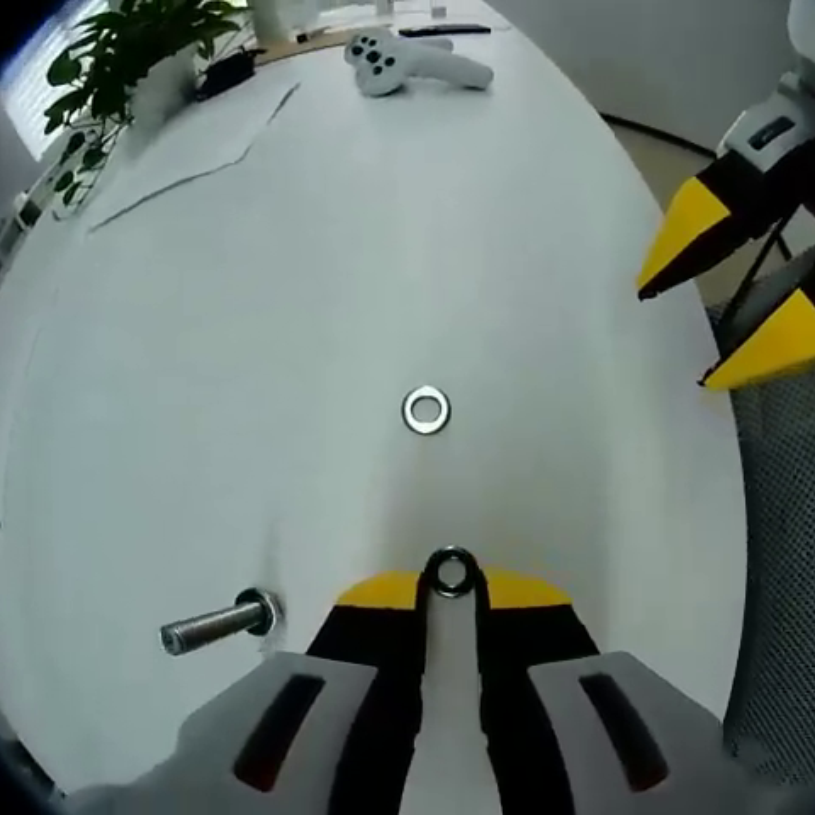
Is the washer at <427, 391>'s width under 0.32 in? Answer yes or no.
no

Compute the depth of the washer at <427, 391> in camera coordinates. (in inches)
5.9

